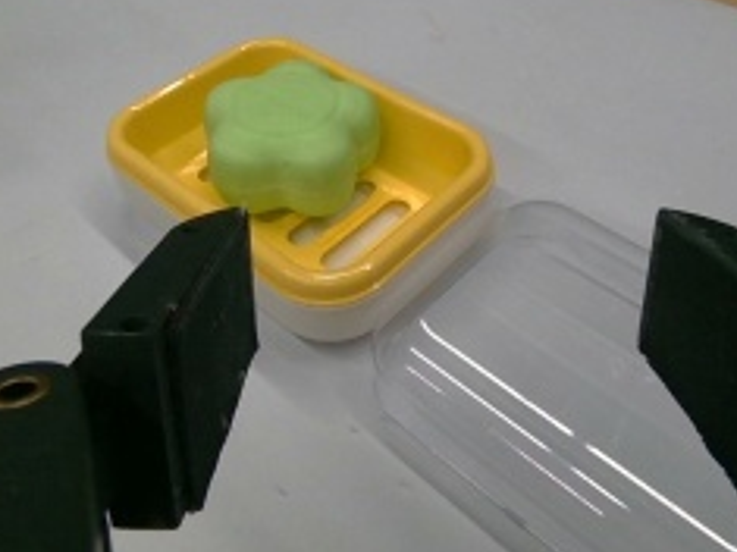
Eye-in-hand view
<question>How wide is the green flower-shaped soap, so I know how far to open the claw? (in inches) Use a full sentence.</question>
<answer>Measured across, the green flower-shaped soap comes to 2.4 inches.</answer>
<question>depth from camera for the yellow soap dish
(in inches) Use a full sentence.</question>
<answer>Relative to the camera, the yellow soap dish sits at a depth of 8.6 inches.</answer>
